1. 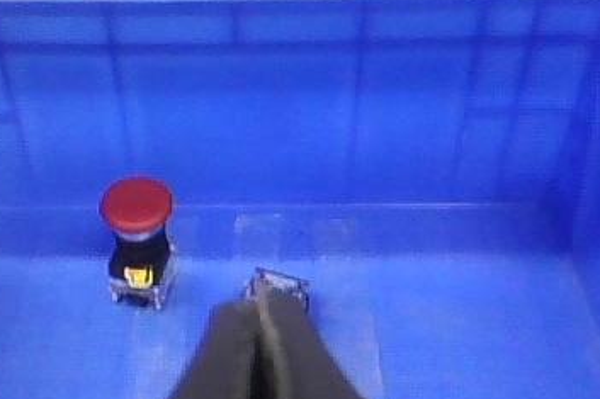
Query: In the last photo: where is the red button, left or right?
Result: Left
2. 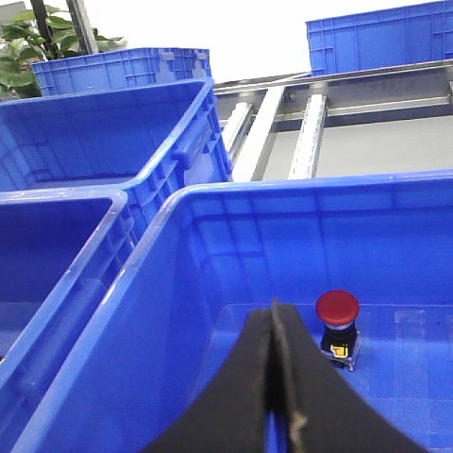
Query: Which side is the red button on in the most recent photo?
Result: Right
